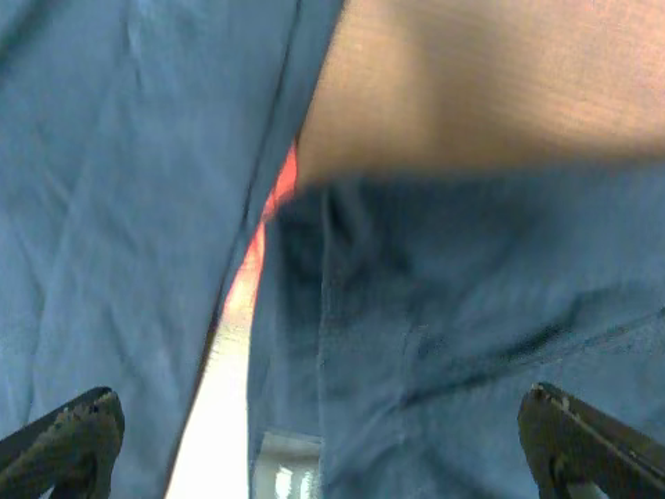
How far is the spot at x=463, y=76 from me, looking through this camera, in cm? Roughly 24.5 cm.
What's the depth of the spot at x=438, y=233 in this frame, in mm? Roughly 232 mm.
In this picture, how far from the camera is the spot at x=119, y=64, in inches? Roughly 8.0 in.
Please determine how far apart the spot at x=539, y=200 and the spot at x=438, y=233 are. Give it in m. Roughly 0.058 m.
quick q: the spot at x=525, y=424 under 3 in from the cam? Nope.
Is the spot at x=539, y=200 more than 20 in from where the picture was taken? Nope.
